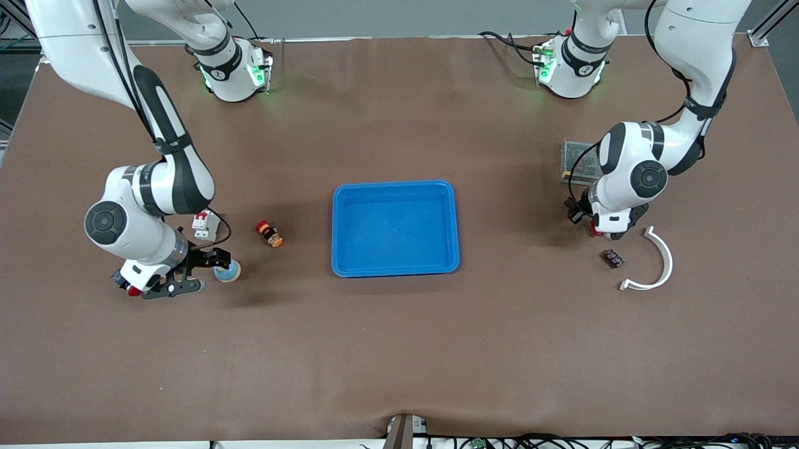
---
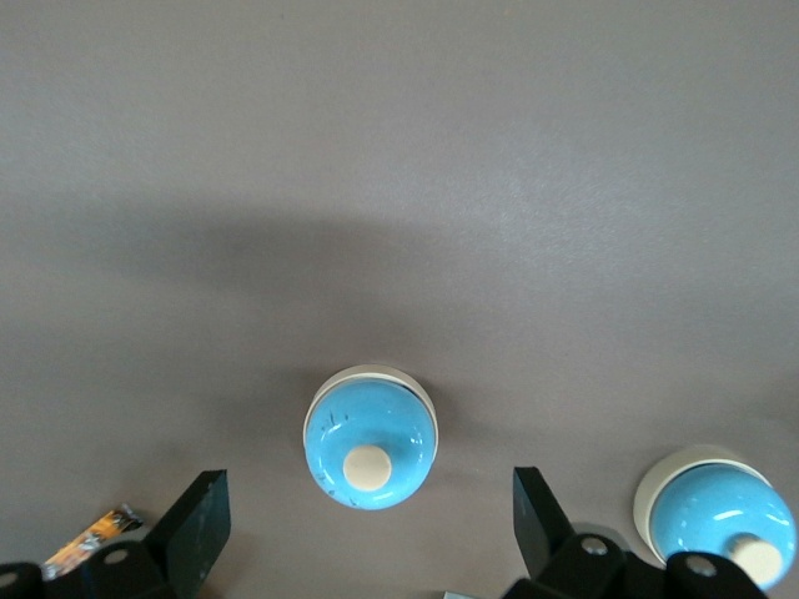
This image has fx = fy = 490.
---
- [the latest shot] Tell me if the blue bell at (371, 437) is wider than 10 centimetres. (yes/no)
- no
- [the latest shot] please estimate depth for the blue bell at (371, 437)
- 20.3 centimetres
